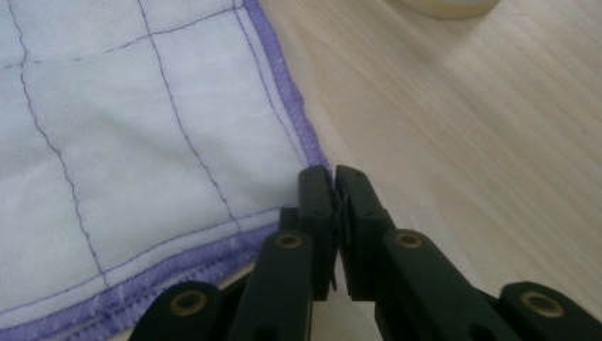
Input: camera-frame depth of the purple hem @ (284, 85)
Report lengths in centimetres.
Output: 12.6 cm
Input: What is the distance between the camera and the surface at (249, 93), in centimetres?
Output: 12.5 cm
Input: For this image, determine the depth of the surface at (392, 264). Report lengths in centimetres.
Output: 6.2 cm
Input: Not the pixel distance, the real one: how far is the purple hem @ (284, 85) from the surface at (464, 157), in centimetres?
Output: 7.9 cm
